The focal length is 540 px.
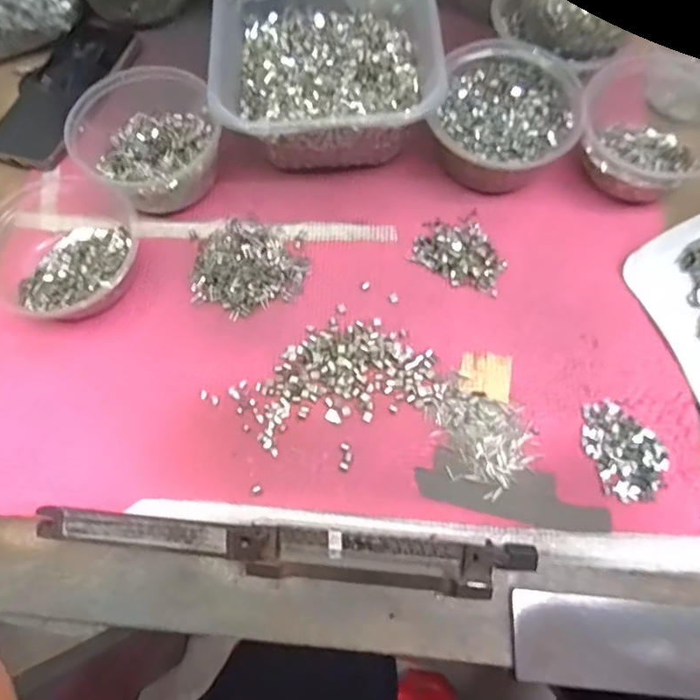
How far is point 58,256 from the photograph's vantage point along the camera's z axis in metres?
0.416

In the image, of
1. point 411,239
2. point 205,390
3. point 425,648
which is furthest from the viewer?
point 411,239

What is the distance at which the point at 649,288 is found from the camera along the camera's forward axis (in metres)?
0.398

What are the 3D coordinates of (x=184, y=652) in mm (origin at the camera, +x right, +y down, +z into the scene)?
(-287, 523, 927)

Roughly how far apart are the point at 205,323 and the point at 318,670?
1.224ft

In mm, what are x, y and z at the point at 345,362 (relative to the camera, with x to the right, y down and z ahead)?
(-4, 9, 381)

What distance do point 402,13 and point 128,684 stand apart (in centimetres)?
91.2

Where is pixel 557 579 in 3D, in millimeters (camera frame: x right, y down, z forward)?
(130, 144, 336)

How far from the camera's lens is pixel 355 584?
344mm

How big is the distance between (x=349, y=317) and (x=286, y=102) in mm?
171

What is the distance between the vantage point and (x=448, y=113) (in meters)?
0.420

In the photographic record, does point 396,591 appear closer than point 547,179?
Yes

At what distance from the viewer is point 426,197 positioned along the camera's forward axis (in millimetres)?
441

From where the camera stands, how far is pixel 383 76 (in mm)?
446

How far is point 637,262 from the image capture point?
399 mm

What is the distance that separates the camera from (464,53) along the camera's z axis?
16.40 inches

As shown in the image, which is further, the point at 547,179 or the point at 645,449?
the point at 547,179

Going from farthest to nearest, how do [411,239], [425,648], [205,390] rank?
[411,239]
[205,390]
[425,648]

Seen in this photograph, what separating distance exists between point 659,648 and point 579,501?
91mm

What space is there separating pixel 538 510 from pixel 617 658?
0.092 m

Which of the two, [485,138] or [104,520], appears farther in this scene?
[485,138]

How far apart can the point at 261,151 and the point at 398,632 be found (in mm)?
369

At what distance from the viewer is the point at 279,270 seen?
411 mm
